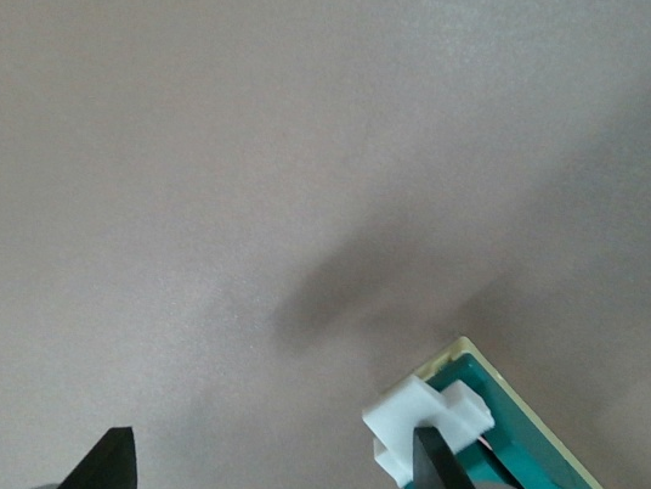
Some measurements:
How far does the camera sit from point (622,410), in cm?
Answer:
Roughly 17.8 cm.
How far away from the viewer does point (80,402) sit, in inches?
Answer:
It's 9.0 in away.
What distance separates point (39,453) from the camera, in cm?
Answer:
The depth is 24.0 cm.
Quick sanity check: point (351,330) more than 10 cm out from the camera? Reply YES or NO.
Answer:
YES.
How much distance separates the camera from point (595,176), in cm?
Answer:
16.7 cm from the camera.
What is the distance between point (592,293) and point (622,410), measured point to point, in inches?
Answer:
roughly 1.8 in
